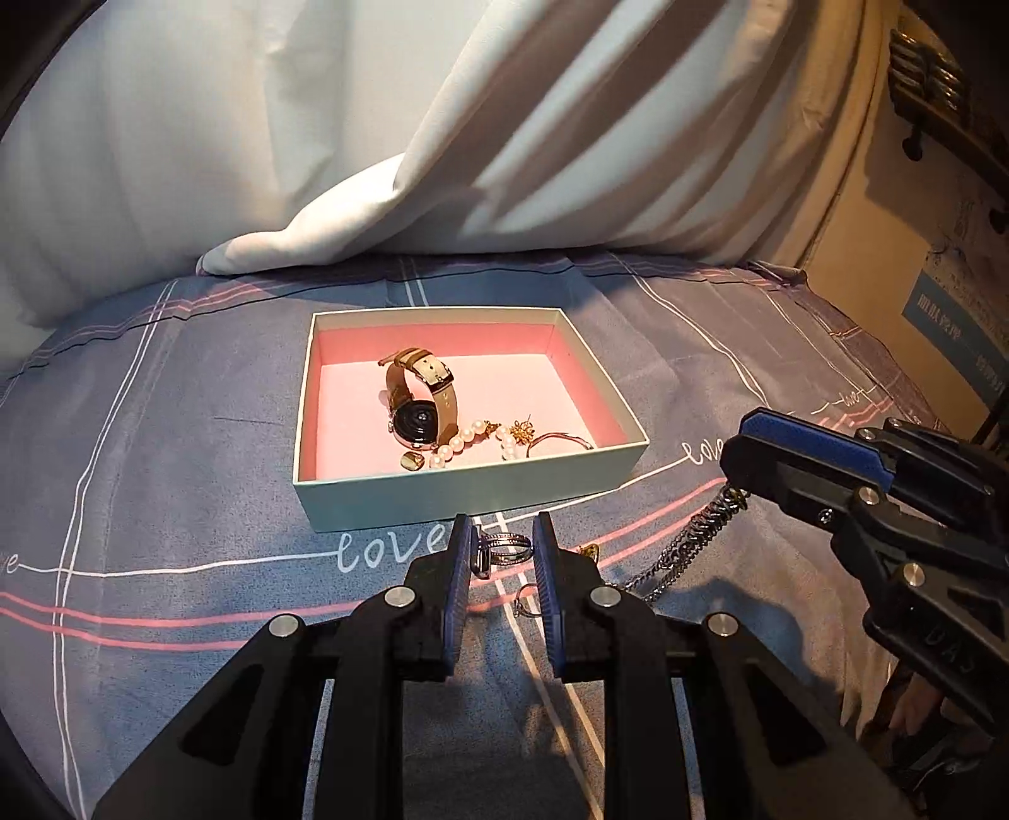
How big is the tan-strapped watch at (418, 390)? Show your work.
Real size ≈ 6.4 cm
Opposite edges: (411, 348), (429, 449)
Apparent size = sqrt((429 - 411)^2 + (449 - 348)^2) = 103 px
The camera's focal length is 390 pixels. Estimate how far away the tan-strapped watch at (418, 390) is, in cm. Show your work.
Depth = focal length * real size / apparent size = 390 * 6.4 / 103 = 24.2 cm
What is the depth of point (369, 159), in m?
0.289
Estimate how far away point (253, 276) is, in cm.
34.1
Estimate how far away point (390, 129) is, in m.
0.263
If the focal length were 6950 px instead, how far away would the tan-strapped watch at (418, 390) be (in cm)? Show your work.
Depth = focal length * real size / apparent size = 6950 * 6.4 / 103 = 431.8 cm
